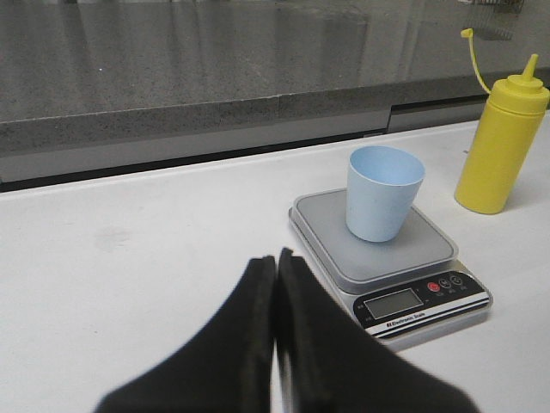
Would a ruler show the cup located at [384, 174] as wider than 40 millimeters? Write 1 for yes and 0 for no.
1
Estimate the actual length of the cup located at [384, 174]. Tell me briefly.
About 101 millimeters, I think.
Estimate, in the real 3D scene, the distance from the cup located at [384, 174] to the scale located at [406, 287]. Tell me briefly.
About 121 millimeters, straight-line.
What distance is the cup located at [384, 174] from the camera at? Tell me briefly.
About 460 millimeters from the camera.
